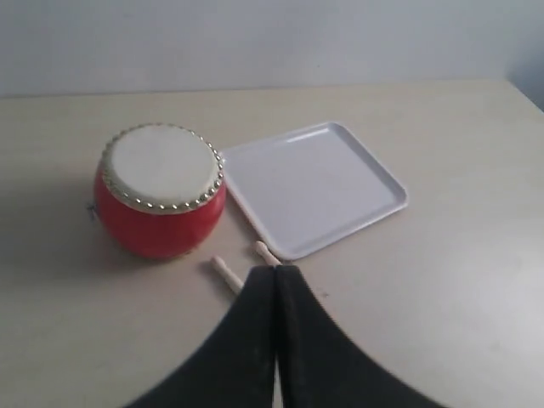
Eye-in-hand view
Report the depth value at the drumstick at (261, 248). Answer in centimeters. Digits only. 50.8
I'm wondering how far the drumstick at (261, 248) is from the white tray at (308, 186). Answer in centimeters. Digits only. 14.0
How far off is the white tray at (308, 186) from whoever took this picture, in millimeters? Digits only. 605
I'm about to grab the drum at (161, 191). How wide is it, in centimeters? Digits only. 13.2
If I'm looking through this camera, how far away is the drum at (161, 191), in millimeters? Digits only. 405
